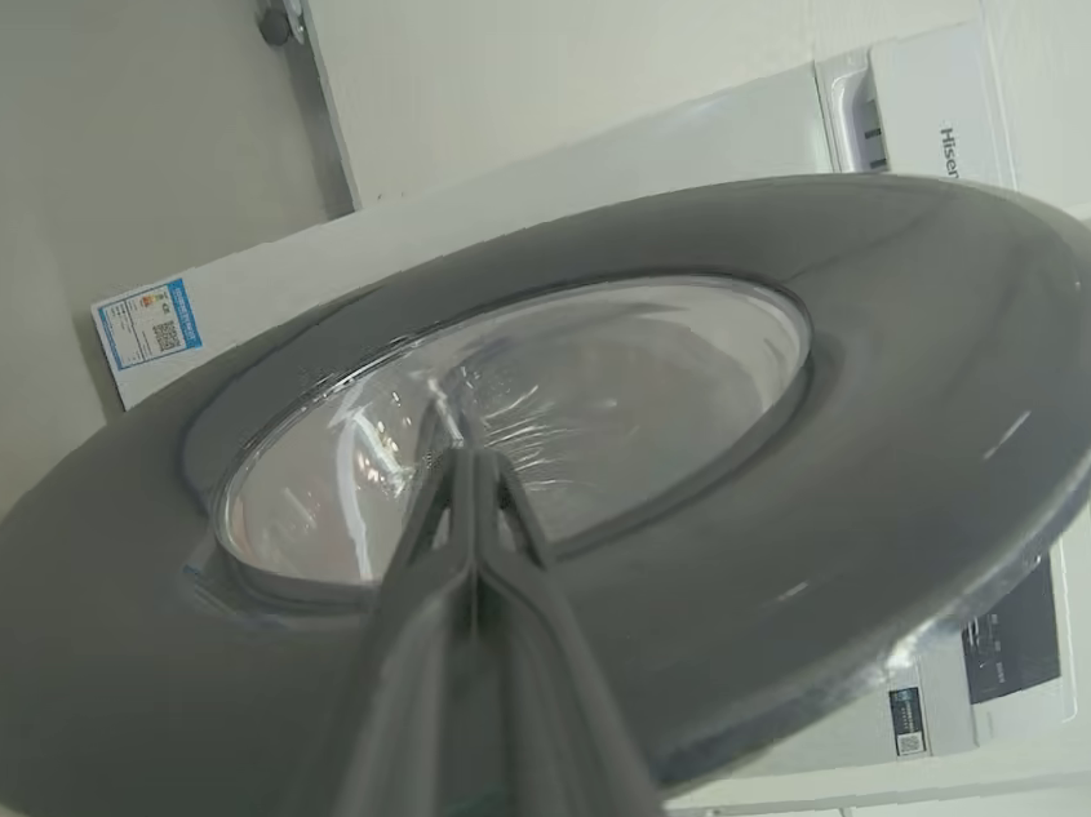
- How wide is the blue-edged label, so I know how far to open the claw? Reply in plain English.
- The blue-edged label: about 70 millimeters.
